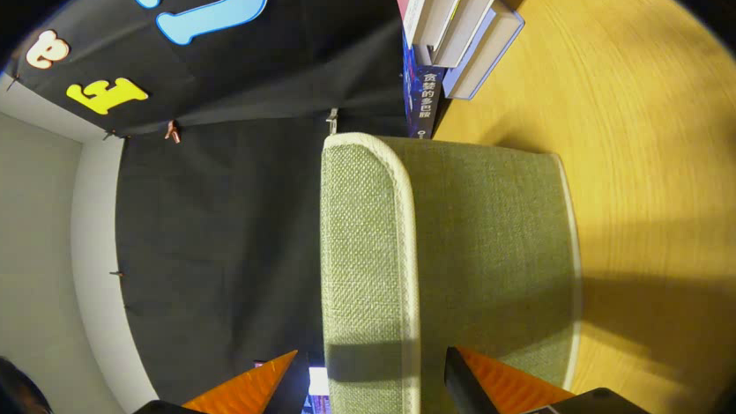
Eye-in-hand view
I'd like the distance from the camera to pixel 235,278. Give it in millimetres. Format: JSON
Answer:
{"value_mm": 1024}
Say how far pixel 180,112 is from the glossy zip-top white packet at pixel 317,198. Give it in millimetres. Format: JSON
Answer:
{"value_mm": null}
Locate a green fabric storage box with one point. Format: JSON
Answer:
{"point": [457, 277]}
